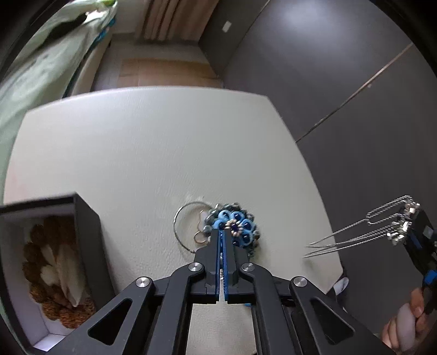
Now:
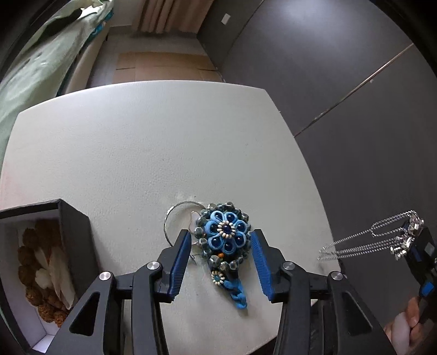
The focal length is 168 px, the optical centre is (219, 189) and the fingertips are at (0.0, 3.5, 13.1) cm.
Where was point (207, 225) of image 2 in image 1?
[215, 224]
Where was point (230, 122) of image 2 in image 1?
[235, 128]
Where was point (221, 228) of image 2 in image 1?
[229, 227]
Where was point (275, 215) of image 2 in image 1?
[279, 216]
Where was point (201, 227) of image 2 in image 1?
[209, 225]
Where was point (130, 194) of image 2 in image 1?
[140, 194]
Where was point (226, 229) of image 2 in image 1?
[233, 227]
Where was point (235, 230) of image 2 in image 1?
[242, 228]
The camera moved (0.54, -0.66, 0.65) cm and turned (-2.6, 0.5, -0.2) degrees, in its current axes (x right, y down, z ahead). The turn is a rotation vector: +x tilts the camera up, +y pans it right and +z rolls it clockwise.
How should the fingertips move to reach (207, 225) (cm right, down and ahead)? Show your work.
Match in image 1: (215, 224)
Lens distortion: small
Corrected for the turn = (215, 224) rotated by (2.6, -0.5, 0.2) degrees = (213, 216)
Shift in y = 216 − 225 = -9 px, too small to triangulate
Estimated depth ≈ 13.8 cm
Right of the camera = (x − centre x) × depth ÷ focal length = (207 − 219) × 13.8 ÷ 168 = -1.0 cm
Down from the camera = (y − centre y) × depth ÷ focal length = (225 − 189) × 13.8 ÷ 168 = 3.0 cm
From the fingertips = (right, down, depth) − fingertips = (-1.0, 3.0, 13.8) − (0.0, 3.5, 13.1) = (-1.0, -0.5, 0.7) cm
Would the fingertips close on that exact spot? maybe
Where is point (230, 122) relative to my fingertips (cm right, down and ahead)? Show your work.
Match in image 1: (235, 128)
Lens distortion: small
Corrected for the turn = (235, 128) rotated by (2.6, -0.5, 0.2) degrees = (234, 119)
Shift in x = 234 − 230 = 4 px, too small to triangulate
Estimated depth ≈ 21.0 cm
Right of the camera ≈ 1.5 cm
Down from the camera ≈ -9.0 cm
From the fingertips = (right, down, depth) − fingertips = (1.5, -9.0, 21.0) − (0.0, 3.5, 13.1) = (1.5, -12.5, 7.9) cm
Would the fingertips close on that exact spot? no
